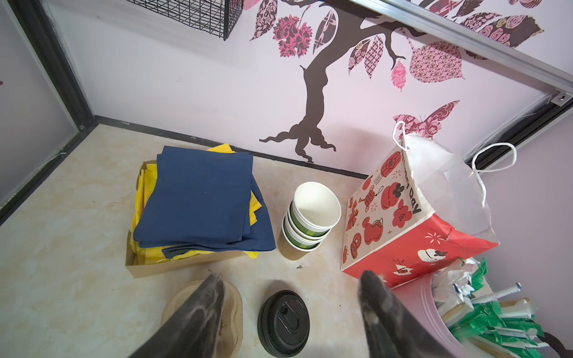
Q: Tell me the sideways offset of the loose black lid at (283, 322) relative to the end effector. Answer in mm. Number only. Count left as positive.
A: 7
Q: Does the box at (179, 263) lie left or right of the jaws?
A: left
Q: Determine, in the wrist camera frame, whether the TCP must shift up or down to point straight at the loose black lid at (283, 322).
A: down
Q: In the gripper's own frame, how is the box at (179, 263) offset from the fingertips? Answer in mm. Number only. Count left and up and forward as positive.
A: (188, -203, 184)
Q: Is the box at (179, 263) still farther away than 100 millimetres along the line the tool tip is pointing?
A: yes
